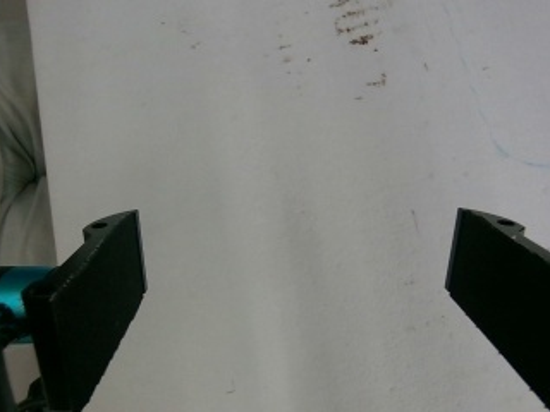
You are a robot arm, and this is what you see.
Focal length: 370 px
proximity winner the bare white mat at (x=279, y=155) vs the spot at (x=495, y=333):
The spot at (x=495, y=333)
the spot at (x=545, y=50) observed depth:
261 mm
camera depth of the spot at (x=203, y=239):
245 mm
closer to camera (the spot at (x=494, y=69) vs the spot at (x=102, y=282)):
The spot at (x=102, y=282)
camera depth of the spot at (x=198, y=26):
271 mm
